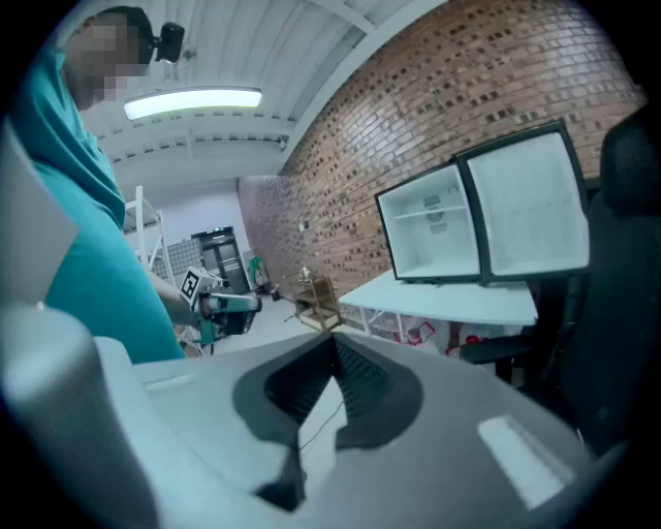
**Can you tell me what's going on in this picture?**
A fisheye view from a gripper shows a person in a teal shirt standing on the left with a device at their hand, while an open white cabinet with a dark frame sits on a white table by a brick wall.

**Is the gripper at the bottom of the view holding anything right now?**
No, nothing visible

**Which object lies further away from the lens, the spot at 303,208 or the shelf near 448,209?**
the spot at 303,208

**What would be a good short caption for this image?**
Person and open cabinet in a brick-walled workspace

